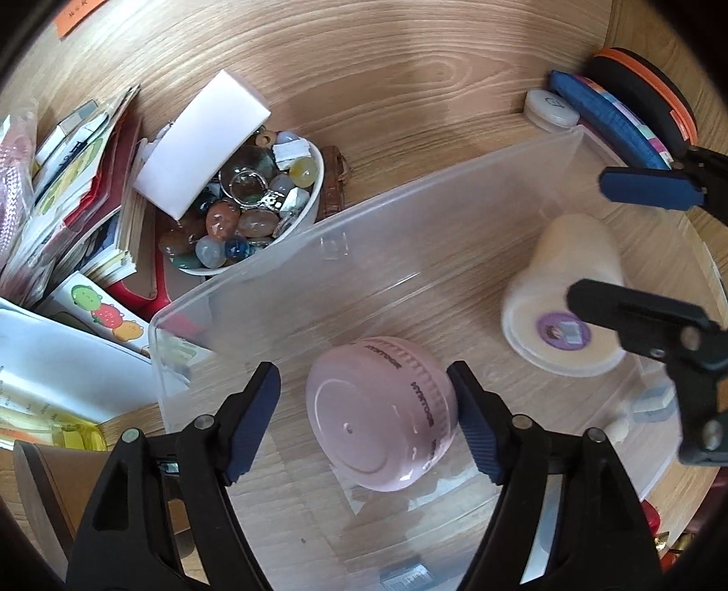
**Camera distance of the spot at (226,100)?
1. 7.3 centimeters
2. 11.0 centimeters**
2

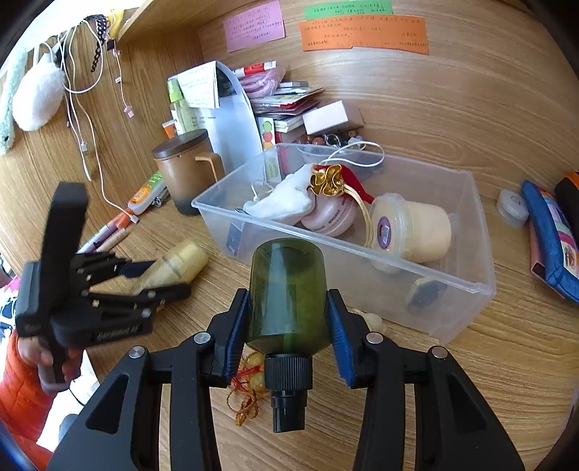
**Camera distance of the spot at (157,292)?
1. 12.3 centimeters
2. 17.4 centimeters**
2

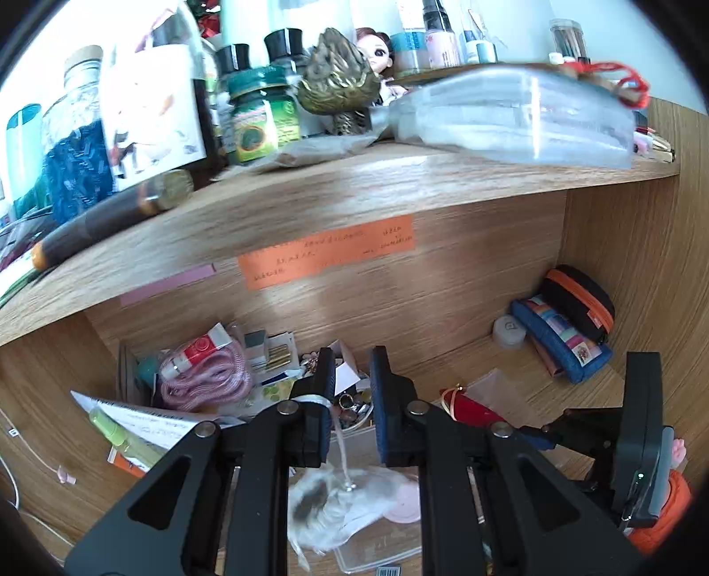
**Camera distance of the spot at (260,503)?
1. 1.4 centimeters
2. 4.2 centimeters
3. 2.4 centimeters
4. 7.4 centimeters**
2

